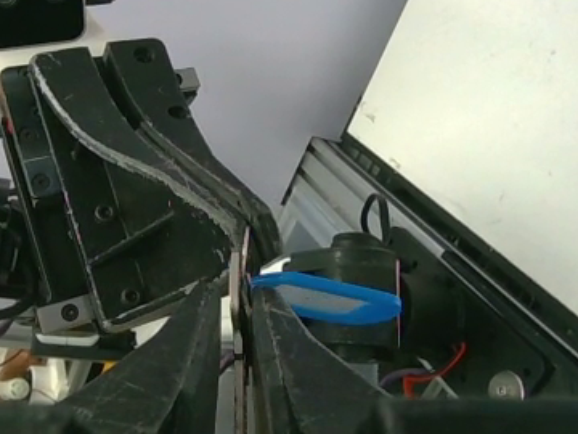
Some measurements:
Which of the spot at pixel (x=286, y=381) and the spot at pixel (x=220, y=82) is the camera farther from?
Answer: The spot at pixel (x=220, y=82).
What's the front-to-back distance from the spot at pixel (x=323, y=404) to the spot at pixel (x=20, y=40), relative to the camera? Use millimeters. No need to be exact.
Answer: 160 mm.
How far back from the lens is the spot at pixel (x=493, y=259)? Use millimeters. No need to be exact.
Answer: 502 mm.
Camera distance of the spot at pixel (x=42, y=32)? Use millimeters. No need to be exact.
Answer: 241 mm.
